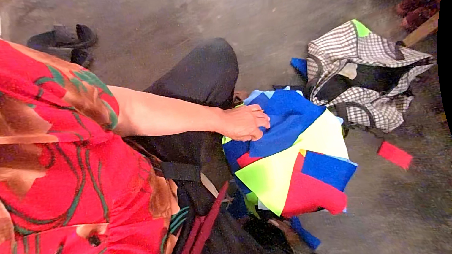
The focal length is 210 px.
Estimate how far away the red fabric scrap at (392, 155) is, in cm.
91.1
